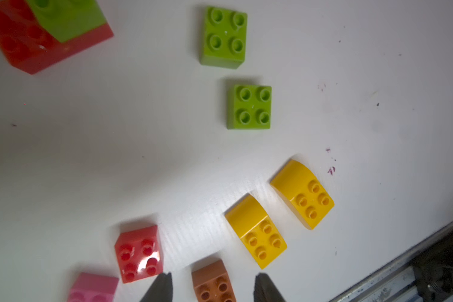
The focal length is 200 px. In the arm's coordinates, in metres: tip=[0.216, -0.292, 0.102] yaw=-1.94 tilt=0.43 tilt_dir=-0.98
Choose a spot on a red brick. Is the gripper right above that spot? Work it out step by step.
Red brick: pixel (19, 46)
Where the gripper would land: (188, 218)
Error right in the picture: about -0.104 m
Error up in the picture: about 0.119 m
Picture right, in the arm's axes = (cos(yaw), sin(yaw)) = (cos(-1.94), sin(-1.94)) = (-0.361, -0.933)
Picture up, in the arm's axes = (-sin(yaw), cos(yaw)) = (0.933, -0.361)
Move = error right * picture right + error up * picture up = -0.104 * (-0.361, -0.933) + 0.119 * (0.933, -0.361) = (0.149, 0.054) m
Goal = tip + move = (0.216, -0.292) + (0.149, 0.054) = (0.365, -0.238) m
Distance to move = sqrt(0.149^2 + 0.054^2) = 0.158 m
Lined up (within 0.02 m)? 0.158 >= 0.02, so no
